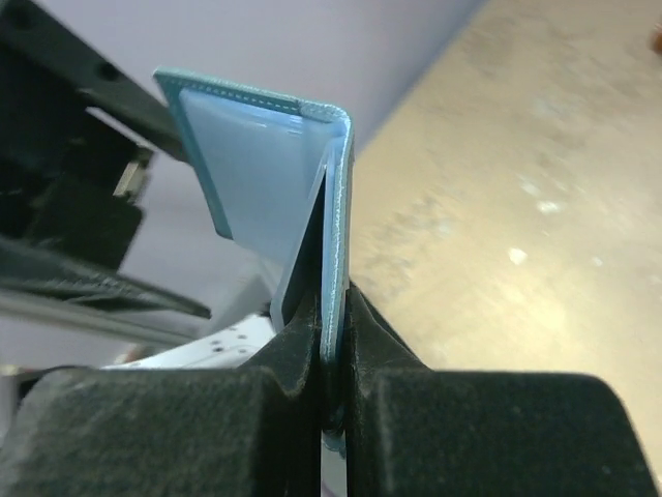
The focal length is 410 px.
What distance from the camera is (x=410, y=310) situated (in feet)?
1.835

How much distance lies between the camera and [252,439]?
1.32 inches

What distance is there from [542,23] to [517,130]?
0.182 m

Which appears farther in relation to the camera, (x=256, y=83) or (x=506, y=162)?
(x=256, y=83)

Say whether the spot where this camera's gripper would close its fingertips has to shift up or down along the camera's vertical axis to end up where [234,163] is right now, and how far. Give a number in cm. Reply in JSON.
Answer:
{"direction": "up", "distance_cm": 5.4}

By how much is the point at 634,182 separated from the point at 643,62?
162mm

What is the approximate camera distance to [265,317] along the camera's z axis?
495mm

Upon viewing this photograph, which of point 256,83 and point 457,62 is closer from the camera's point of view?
point 256,83

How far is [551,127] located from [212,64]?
46.1 cm

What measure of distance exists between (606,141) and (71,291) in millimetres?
555

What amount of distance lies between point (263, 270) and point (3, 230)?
581 millimetres

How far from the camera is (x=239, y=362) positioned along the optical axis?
1.470 ft

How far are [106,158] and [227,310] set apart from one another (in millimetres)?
599

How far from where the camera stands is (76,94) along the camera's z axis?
179 millimetres

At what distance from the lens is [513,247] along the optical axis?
503 millimetres

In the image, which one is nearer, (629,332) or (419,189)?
(629,332)

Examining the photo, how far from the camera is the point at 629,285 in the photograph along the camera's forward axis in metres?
0.418

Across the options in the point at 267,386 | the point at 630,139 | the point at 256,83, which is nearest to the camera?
the point at 267,386

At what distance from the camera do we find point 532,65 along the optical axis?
57.6 cm

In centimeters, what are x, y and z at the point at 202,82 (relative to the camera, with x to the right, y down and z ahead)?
(-4.9, -6.2, 14.7)

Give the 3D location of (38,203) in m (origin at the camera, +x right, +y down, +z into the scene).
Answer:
(-0.139, -0.023, 0.186)

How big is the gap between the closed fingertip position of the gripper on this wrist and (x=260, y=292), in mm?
612

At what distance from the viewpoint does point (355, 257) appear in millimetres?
649

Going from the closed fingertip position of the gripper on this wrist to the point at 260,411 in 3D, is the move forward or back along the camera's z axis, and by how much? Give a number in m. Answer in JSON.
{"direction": "back", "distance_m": 0.114}

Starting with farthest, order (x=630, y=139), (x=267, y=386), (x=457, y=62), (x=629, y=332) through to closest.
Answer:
1. (x=457, y=62)
2. (x=630, y=139)
3. (x=629, y=332)
4. (x=267, y=386)

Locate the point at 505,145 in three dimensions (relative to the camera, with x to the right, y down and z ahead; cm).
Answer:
(23.2, -15.0, 55.9)

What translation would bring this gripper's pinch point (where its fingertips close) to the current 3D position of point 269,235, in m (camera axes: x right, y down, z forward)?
(-0.032, -0.025, 0.050)
